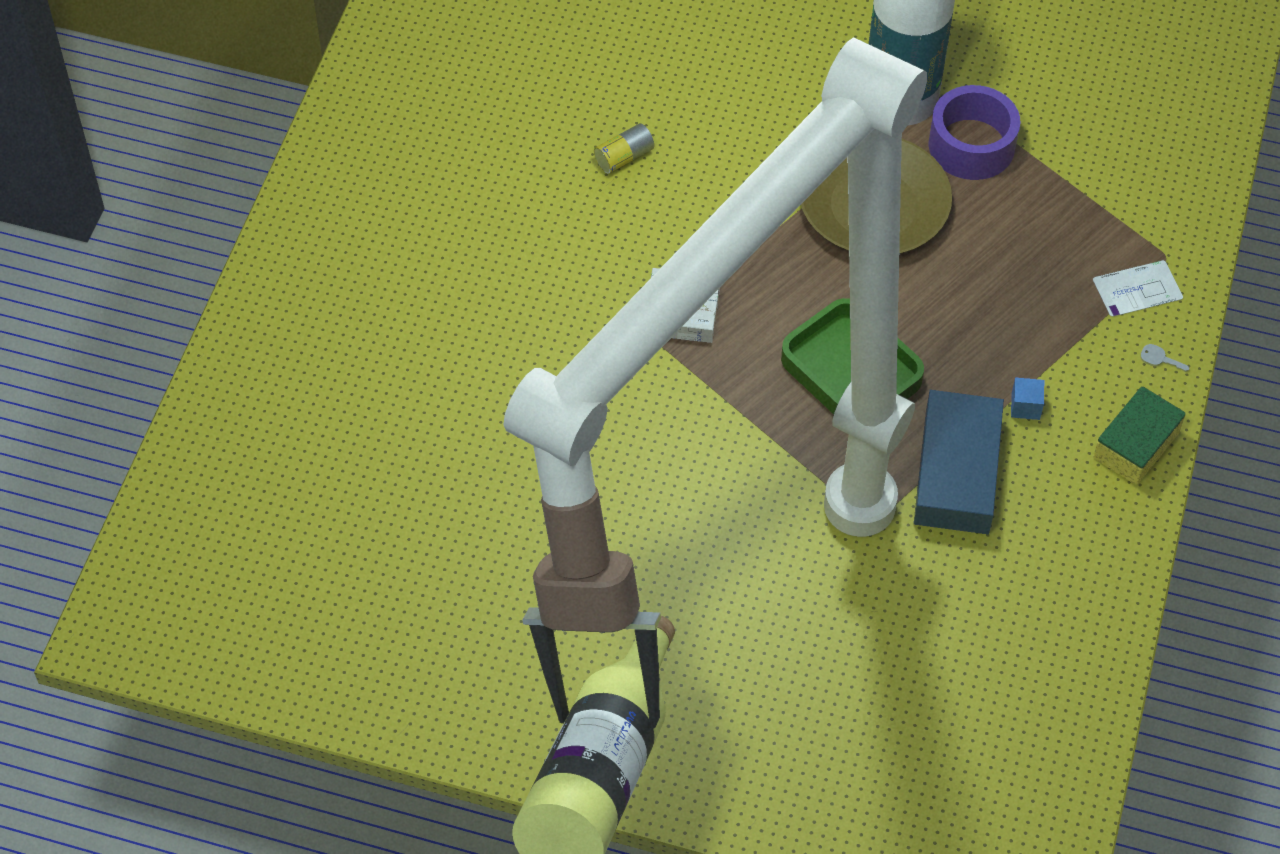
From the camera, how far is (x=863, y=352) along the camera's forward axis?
7.738 feet

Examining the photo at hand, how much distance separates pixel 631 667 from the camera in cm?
219.8

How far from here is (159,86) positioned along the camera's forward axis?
3848 mm

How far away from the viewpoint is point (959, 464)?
8.729 ft

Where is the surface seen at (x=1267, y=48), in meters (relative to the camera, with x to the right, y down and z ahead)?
(0.733, -0.442, 3.018)

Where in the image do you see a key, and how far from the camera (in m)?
[1159,357], 2.779 m

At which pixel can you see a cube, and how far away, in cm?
(1027, 398), 271.6 cm

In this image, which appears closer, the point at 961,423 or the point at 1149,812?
the point at 961,423

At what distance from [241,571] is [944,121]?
948mm

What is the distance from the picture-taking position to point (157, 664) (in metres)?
2.576

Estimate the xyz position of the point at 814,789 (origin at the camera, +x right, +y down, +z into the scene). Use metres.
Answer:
(0.169, 0.352, 2.508)

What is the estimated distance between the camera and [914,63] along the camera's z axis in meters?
2.860

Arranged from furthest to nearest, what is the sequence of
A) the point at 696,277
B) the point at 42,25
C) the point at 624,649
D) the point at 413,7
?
1. the point at 42,25
2. the point at 413,7
3. the point at 624,649
4. the point at 696,277

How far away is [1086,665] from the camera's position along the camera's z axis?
2.583 metres

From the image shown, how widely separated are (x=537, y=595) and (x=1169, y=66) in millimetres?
1267

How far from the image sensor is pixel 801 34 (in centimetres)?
302.5

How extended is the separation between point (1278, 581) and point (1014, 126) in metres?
0.860

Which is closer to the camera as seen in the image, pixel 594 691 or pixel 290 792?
pixel 594 691

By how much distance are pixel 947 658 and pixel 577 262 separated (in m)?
0.616
